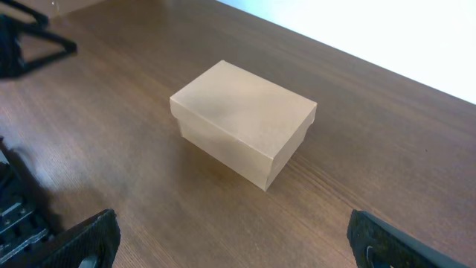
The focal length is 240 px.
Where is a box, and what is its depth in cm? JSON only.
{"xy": [245, 119], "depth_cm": 36.2}
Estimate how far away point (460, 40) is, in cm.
50.4
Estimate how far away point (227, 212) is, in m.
0.38
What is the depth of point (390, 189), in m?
0.40
